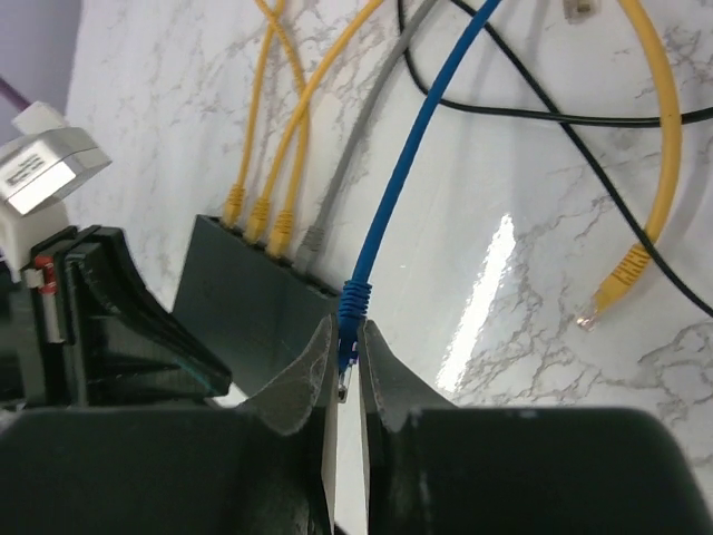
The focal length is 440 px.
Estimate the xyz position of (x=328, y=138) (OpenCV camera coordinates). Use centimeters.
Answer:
(-1.8, -9.0, 30.2)

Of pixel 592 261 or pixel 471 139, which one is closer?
pixel 592 261

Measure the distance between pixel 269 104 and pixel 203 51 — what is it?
4.52 inches

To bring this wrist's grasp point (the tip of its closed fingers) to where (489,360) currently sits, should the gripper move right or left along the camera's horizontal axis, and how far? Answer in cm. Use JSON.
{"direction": "right", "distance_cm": 7.4}

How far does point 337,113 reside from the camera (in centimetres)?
29.7

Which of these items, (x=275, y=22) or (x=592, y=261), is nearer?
(x=592, y=261)

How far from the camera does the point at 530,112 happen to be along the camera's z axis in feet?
0.71

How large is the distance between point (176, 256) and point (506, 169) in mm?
319

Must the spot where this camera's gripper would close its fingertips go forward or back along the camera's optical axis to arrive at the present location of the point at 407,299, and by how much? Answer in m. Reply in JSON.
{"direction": "forward", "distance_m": 0.114}

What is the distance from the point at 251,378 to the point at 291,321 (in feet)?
0.20

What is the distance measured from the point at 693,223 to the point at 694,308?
35 millimetres

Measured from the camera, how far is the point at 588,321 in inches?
7.97

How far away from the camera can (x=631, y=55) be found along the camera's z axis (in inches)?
7.60

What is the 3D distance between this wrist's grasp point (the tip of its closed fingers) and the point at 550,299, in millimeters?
117

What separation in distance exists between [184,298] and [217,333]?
54mm

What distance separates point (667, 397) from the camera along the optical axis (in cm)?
18.4

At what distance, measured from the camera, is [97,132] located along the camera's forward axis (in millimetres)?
530

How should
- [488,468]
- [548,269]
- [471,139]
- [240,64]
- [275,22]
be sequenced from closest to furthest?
[488,468] → [548,269] → [471,139] → [275,22] → [240,64]

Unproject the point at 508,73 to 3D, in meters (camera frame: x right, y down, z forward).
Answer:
(0.081, -0.102, 0.226)

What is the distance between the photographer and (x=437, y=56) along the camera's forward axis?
25.1 centimetres

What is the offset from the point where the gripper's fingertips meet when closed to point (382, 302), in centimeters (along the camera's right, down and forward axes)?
(2.0, 0.1, 12.4)

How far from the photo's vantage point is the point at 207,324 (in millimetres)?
344

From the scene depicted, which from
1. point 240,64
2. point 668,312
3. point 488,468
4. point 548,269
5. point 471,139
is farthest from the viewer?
point 240,64

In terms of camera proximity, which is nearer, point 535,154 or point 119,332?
point 535,154

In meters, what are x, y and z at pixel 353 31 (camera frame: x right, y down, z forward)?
(-0.001, -0.153, 0.280)

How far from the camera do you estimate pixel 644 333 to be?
0.621 ft

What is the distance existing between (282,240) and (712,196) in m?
0.24
